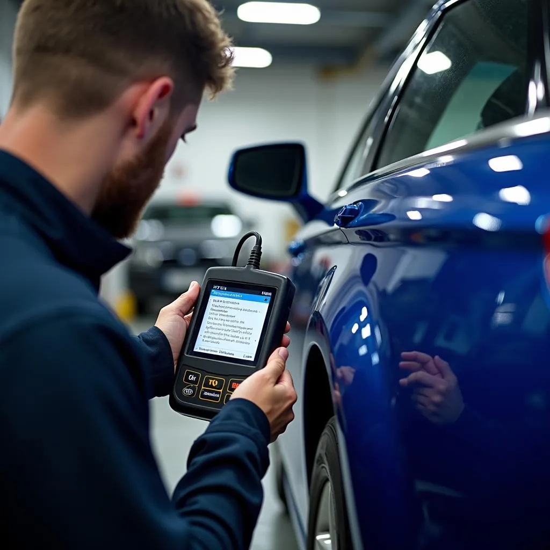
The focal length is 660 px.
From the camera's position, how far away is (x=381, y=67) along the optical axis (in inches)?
487

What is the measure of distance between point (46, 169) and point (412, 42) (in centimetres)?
105

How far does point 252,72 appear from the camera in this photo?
484 inches

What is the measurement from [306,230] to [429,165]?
107 centimetres

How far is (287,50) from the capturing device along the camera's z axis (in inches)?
449

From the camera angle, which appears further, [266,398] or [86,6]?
[266,398]

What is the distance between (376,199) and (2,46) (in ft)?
24.2

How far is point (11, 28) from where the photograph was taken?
712 centimetres

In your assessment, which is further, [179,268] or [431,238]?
[179,268]

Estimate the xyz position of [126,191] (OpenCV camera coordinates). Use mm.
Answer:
(-194, -109, 864)

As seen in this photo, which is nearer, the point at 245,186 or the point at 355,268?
the point at 355,268

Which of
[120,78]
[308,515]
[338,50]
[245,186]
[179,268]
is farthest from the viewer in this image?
[338,50]

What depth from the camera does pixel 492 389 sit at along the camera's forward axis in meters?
0.73

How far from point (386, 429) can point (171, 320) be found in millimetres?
588

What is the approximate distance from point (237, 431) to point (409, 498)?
0.24 metres

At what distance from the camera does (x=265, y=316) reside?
1201 millimetres

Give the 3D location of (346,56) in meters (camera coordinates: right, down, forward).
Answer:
(1.30, -3.95, 11.98)

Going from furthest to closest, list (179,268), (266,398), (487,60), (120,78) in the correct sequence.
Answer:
(179,268)
(487,60)
(266,398)
(120,78)

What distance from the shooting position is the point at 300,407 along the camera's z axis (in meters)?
1.49

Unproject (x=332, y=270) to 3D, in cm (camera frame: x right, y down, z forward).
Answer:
(11, -1, 130)

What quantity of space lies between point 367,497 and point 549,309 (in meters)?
0.39

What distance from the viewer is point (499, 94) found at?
3.80ft

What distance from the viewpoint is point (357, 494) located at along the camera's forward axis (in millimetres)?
940
